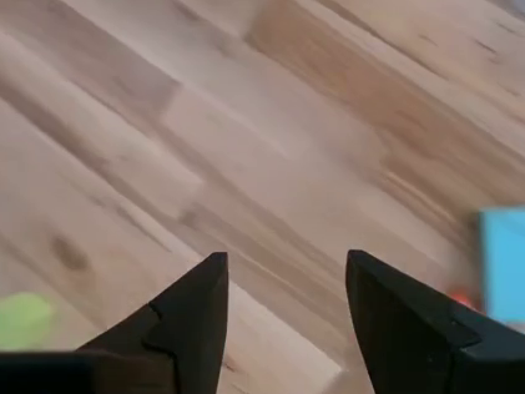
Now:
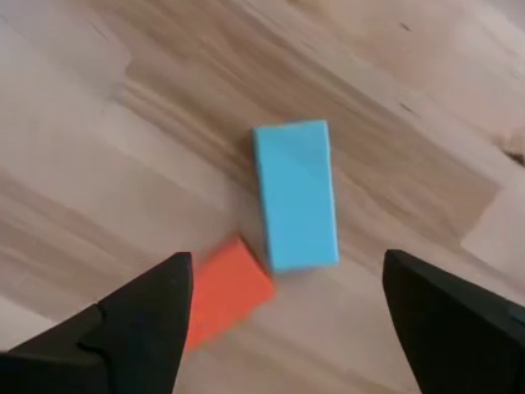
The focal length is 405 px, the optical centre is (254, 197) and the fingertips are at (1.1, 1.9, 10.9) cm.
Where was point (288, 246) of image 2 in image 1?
[507, 303]
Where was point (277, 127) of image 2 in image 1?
[502, 211]
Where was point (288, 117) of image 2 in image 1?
[508, 203]
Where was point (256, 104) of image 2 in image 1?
[482, 191]
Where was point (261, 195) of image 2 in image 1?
[482, 260]
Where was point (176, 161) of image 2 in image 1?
[414, 230]
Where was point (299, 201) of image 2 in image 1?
[518, 268]
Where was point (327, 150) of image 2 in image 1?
out of view
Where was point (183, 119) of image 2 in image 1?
[424, 199]
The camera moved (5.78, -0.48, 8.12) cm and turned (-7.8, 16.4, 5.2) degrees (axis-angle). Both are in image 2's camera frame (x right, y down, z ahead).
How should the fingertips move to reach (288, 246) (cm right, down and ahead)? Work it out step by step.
Same point in image 1: (507, 303)
Lens distortion: small
Corrected for the turn = (507, 303) rotated by (7.8, -16.4, -5.2) degrees = (368, 221)
Disparity in x = 368 − 288 = 80 px
Pixels from centre = 368 − 254 = 114 px
Depth = (focal length × move right − pixels from centre × move ahead) ÷ disparity = (405 × 5.78 − 114 × 8.12) ÷ 80 = (2340.9 − 925.68) ÷ 80 = 1415.22 ÷ 80 = 17.7 cm
Right of the camera = (x − centre x) × depth ÷ focal length = (288 − 254) × 17.7 ÷ 405 = 1.5 cm
Down from the camera = (y − centre y) × depth ÷ focal length = (246 − 197) × 17.7 ÷ 405 = 2.1 cm
Offset = (right, down, depth) − fingertips = (1.5, 2.1, 17.7) − (1.1, 1.9, 10.9) = (0.4, 0.2, 6.8) cm
Would the fingertips close on that exact spot? no
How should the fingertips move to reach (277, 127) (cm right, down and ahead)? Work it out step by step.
Same point in image 1: (502, 211)
Lens distortion: small
Corrected for the turn = (502, 211) rotated by (7.8, -16.4, -5.2) degrees = (362, 142)
Disparity in x = 362 − 277 = 85 px
Pixels from centre = 362 − 254 = 108 px
Depth = (focal length × move right − pixels from centre × move ahead) ÷ disparity = (405 × 5.78 − 108 × 8.12) ÷ 85 = (2340.9 − 876.96) ÷ 85 = 1463.94 ÷ 85 = 17.2 cm
Right of the camera = (x − centre x) × depth ÷ focal length = (277 − 254) × 17.2 ÷ 405 = 1.0 cm
Down from the camera = (y − centre y) × depth ÷ focal length = (127 − 197) × 17.2 ÷ 405 = -3.0 cm
Offset = (right, down, depth) − fingertips = (1.0, -3.0, 17.2) − (1.1, 1.9, 10.9) = (-0.1, -4.9, 6.3) cm
Would the fingertips close on that exact spot? no
